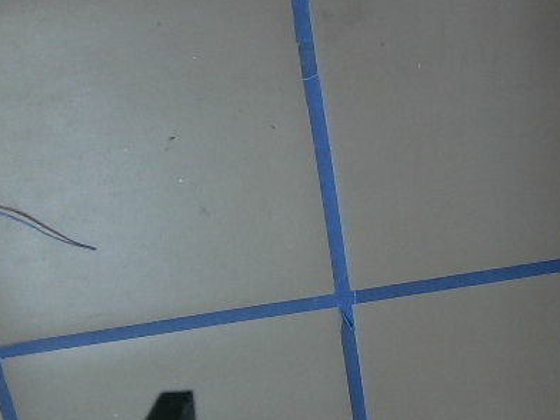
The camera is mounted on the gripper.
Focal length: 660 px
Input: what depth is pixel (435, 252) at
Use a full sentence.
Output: Looking through the camera, pixel (435, 252) is about 45.2 cm away.
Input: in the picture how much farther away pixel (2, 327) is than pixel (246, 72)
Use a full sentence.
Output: Subtracting the depth of pixel (246, 72) from that of pixel (2, 327) gives 6.4 cm.
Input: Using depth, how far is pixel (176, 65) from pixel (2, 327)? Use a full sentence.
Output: The 3D distance between pixel (176, 65) and pixel (2, 327) comes to 22.0 cm.
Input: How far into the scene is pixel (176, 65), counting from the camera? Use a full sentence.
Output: The distance from the camera to pixel (176, 65) is 41.6 cm.
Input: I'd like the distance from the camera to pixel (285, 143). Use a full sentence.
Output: The camera sees pixel (285, 143) at a depth of 43.1 cm.
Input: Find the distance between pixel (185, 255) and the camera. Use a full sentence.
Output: The distance between the camera and pixel (185, 255) comes out to 45.8 cm.
